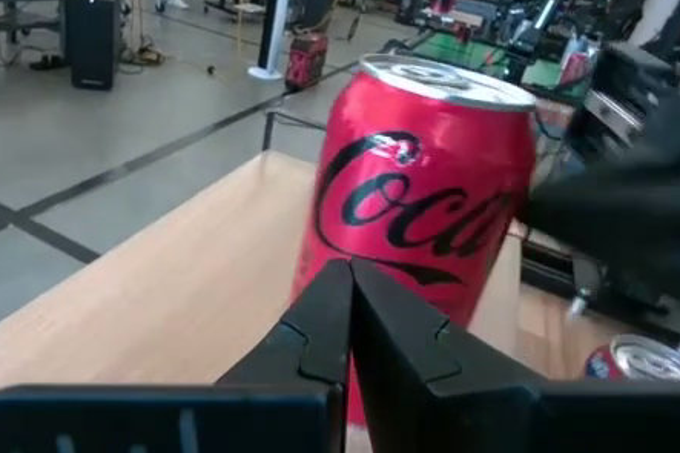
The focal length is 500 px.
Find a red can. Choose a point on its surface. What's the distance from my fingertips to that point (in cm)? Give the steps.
Where the fingertips would meet: pixel (351, 283), depth ≈ 11.0 cm
Red can: pixel (427, 158), depth ≈ 14.0 cm
Forward = object depth − fingertip depth = 14.0 − 11.0 = 3.0 cm
Right of the fingertips ≈ 2.4 cm
Down from the fingertips ≈ -3.0 cm
Distance = √(forward² + right² + down²) = √(3.0² + 2.4² + (-3.0)²) = 4.9 cm
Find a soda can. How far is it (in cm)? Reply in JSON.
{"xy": [634, 358], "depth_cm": 29.0}
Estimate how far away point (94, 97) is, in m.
3.08
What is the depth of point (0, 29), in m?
3.22
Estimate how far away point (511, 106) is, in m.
0.14
